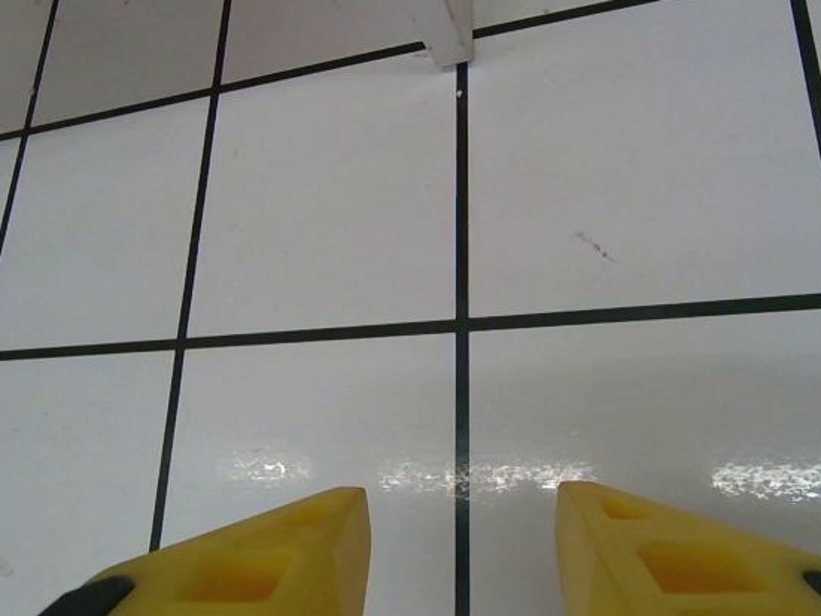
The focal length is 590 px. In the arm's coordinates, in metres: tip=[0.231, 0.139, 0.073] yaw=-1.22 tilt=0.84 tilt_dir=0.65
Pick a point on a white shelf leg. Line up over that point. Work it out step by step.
White shelf leg: pixel (446, 2)
Where the gripper would land: (537, 508)
Offset right in the image ≈ -0.012 m
Offset up in the image ≈ 0.136 m
Image right, in the arm's axes = (cos(yaw), sin(yaw)) = (cos(-1.22), sin(-1.22)) = (0.344, -0.939)
Image up, in the arm's axes = (-sin(yaw), cos(yaw)) = (0.939, 0.344)
Move = offset right * image right + offset up * image up = -0.012 * (0.344, -0.939) + 0.136 * (0.939, 0.344) = (0.124, 0.058) m
Goal = tip + move = (0.231, 0.139) + (0.124, 0.058) = (0.355, 0.197) m
Length of the move = sqrt(0.124^2 + 0.058^2) = 0.137 m
Lined up already (within 0.02 m)? 0.137 >= 0.02, so no
